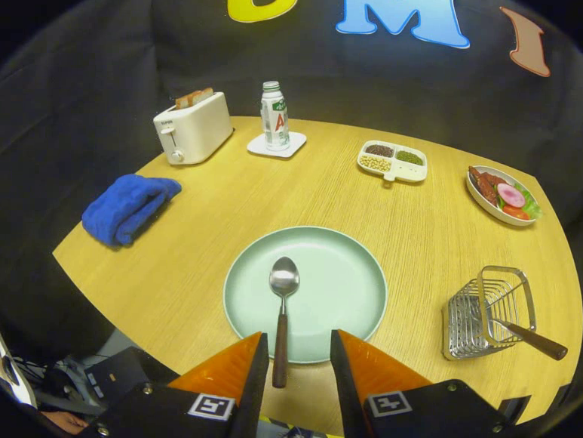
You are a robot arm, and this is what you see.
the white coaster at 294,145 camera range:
59.7 cm.
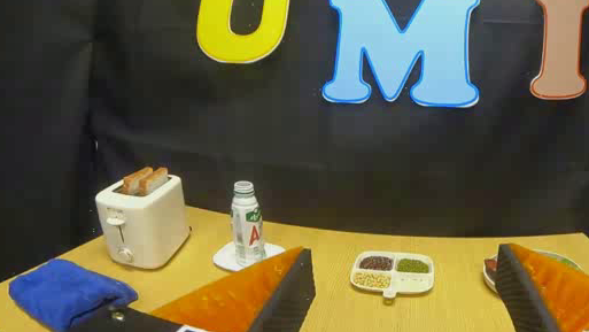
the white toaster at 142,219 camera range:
65.9 cm.
